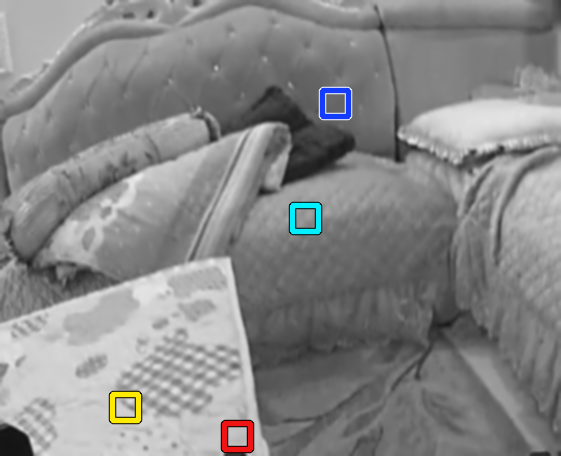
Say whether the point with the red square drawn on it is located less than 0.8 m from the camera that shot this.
Yes.
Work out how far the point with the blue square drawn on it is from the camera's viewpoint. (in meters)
About 1.636 m.
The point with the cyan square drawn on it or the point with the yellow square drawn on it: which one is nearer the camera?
The point with the yellow square drawn on it.
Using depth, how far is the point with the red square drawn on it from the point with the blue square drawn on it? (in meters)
About 1.431 m.
